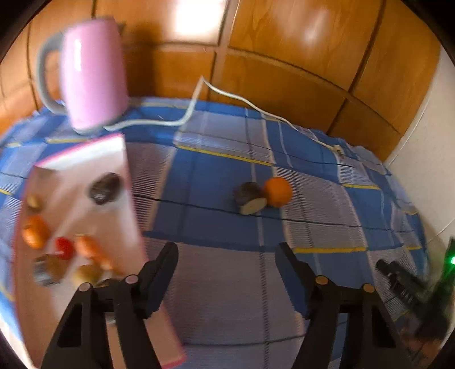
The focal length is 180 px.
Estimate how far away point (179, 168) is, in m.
0.244
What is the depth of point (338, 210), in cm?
27.2
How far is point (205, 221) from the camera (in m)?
0.203
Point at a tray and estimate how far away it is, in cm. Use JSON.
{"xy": [78, 215], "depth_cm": 16.0}
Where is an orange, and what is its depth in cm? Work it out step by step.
Location: (277, 190)
Opposite edges: (272, 177), (282, 205)
Size in the image = sqrt((282 - 272)**2 + (205 - 177)**2) = 30 px
Actual size ~ 4.0 cm
Depth = focal length * actual size / size in the image = 180 * 4.0 / 30 = 24.0 cm
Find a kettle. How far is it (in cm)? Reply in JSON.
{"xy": [93, 90], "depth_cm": 20.4}
